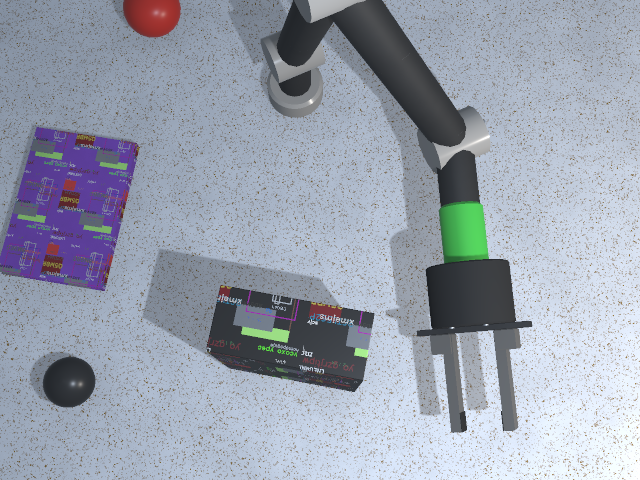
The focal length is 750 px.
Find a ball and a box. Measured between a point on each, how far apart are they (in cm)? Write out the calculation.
Ball: at (69, 382), depth ~ 82.8 cm
Box: at (290, 338), depth ~ 70.6 cm
Gap across the image ~ 25.6 cm
Depth gap = 82.8 - 70.6 = 12.2 cm
Straight-line distance = sqrt(gap across the image**2 + depth gap**2) = sqrt(25.6**2 + 12.2**2) = 28.4 cm
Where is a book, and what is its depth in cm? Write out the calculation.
Location: (69, 209)
Edge pixels: (50, 281), (86, 135)
Apparent size = sqrt((86 - 50)**2 + (281 - 135)**2) = 150 px
Physical size ~ 18.7 cm
Distance = focal length * physical size / apparent size = 750 * 18.7 / 150 = 93.5 cm
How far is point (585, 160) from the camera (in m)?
0.952
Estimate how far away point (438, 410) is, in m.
0.875
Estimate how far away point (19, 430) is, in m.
0.869
